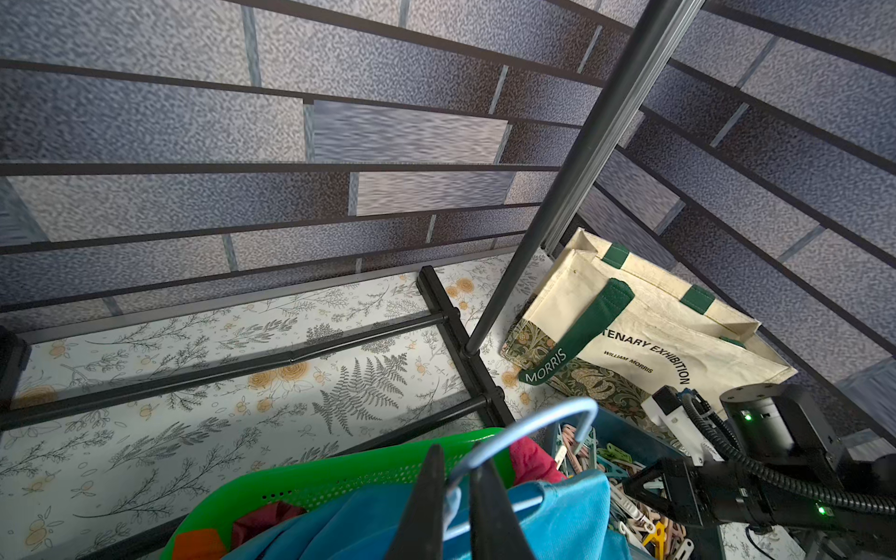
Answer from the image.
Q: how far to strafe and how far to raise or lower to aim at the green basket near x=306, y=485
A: 144 millimetres to the left and 222 millimetres down
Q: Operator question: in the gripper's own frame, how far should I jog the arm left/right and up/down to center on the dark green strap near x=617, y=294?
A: 231 millimetres to the right and 131 millimetres down
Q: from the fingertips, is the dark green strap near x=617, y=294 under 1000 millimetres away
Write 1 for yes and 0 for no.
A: 1
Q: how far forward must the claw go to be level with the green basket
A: Around 128 millimetres
